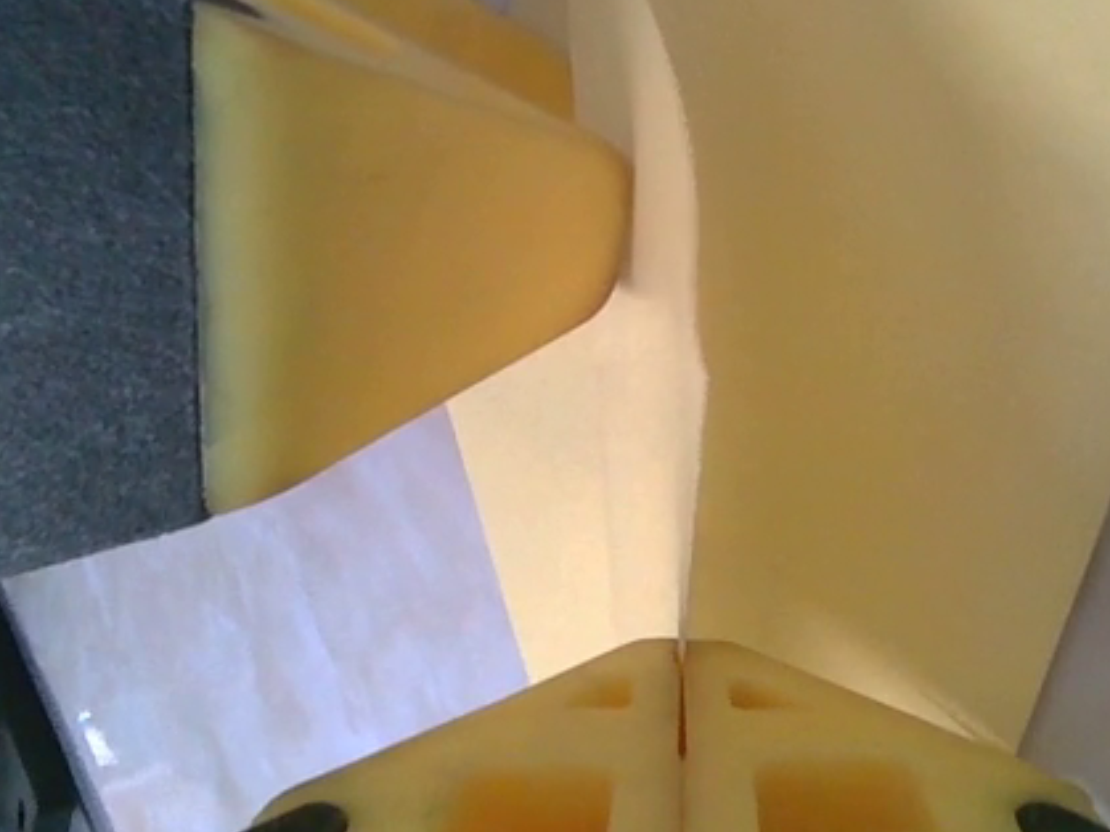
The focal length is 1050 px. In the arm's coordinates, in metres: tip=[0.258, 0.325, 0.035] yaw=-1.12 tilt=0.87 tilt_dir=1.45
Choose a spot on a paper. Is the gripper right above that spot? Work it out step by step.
Paper: at (994, 51)
Spot straight below the gripper: (840, 631)
Offset right in the image ≈ 0.017 m
Offset up in the image ≈ 0.058 m
Image right, in the arm's axes = (cos(yaw), sin(yaw)) = (cos(-1.12), sin(-1.12)) = (0.436, -0.900)
Image up, in the arm's axes = (-sin(yaw), cos(yaw)) = (0.900, 0.436)
Move = offset right × image right + offset up × image up = 0.017 × (0.436, -0.900) + 0.058 × (0.900, 0.436) = (0.060, 0.010) m
Goal = tip + move = (0.258, 0.325) + (0.060, 0.010) = (0.318, 0.335) m
Distance to move = √(0.060² + 0.010²) = 0.061 m
Lined up (within 0.02 m)? 0.061 ≥ 0.02, so no
